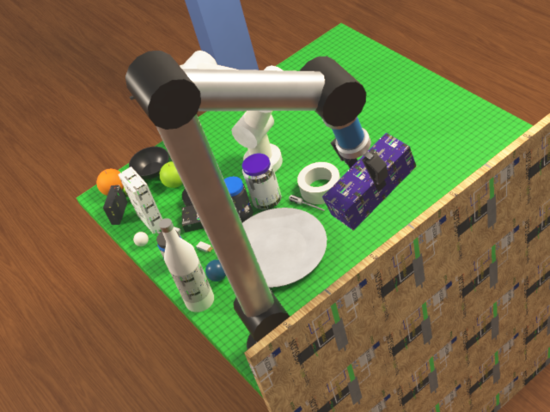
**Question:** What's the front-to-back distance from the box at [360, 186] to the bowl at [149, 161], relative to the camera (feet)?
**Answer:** about 2.6 feet

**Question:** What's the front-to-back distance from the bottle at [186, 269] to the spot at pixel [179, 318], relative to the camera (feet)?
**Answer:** about 4.3 feet

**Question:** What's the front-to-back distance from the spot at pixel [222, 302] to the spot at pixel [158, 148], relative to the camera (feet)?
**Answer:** about 1.3 feet

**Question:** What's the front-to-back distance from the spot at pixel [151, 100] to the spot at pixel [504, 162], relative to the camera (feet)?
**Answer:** about 2.1 feet

